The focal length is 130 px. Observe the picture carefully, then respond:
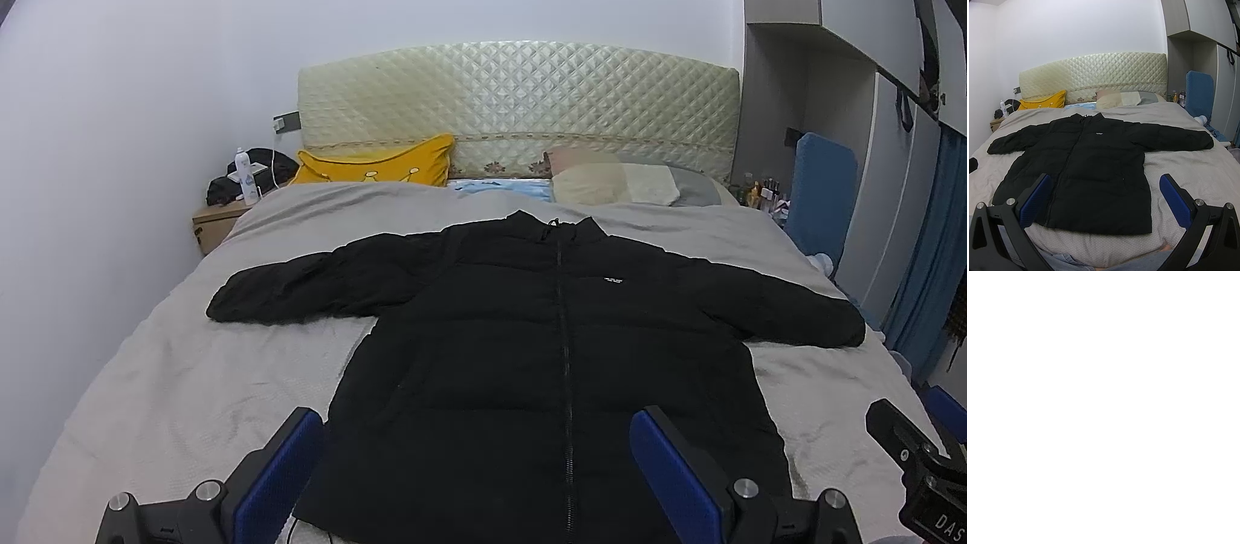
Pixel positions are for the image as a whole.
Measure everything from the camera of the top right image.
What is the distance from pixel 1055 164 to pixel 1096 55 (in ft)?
3.830

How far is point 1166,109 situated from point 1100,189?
31.77 inches

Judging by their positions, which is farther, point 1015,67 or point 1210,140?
point 1015,67

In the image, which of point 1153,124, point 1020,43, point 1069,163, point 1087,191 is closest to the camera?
point 1087,191

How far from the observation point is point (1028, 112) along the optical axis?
106.0 centimetres

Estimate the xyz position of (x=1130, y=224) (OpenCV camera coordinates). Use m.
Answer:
(0.062, 0.216, 0.254)

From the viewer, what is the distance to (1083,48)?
3.799ft

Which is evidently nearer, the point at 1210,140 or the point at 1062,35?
the point at 1210,140

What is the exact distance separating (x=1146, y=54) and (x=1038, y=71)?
1217mm

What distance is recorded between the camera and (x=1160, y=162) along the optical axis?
1.517 ft

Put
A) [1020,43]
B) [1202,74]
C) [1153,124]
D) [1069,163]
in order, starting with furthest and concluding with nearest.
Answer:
[1020,43] → [1202,74] → [1153,124] → [1069,163]

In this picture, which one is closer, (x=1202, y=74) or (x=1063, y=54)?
(x=1202, y=74)

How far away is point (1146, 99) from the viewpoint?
1.060 metres

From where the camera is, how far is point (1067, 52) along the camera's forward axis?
1176 mm

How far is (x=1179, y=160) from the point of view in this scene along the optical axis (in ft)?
1.509

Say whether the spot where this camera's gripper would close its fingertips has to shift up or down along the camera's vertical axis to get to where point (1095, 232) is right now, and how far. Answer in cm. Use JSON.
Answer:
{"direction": "down", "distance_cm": 20.3}

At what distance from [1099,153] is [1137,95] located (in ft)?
2.660

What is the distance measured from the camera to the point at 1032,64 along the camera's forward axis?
1.227m

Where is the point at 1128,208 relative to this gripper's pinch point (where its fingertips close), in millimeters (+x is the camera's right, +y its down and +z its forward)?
(57, 151, 162)

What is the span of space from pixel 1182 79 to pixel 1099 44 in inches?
40.71

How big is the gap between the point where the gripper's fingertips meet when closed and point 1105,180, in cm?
27.2

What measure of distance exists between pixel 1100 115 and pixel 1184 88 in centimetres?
119.0

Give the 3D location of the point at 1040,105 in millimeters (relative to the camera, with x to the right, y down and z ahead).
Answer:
(-685, -322, 1219)

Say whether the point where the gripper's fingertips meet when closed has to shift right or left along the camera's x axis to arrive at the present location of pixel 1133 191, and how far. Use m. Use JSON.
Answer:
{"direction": "right", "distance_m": 0.080}

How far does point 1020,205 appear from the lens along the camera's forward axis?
62 mm

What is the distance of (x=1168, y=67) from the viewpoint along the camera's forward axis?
116.3cm

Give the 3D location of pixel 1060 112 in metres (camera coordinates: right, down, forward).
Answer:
(-0.375, -0.195, 1.037)
